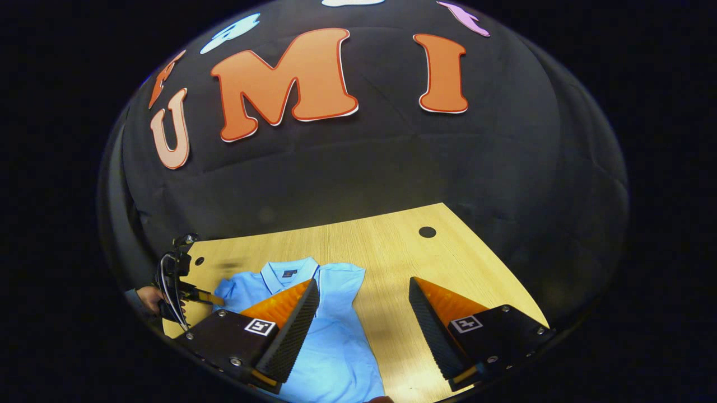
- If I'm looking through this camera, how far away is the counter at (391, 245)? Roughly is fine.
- approx. 45 cm
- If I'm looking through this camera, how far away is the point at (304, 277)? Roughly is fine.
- approx. 38 cm
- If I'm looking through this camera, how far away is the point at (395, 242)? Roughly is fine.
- approx. 46 cm
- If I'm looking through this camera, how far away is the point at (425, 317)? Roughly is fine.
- approx. 9 cm
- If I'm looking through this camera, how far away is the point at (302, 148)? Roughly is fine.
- approx. 40 cm
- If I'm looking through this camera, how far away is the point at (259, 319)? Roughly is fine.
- approx. 7 cm
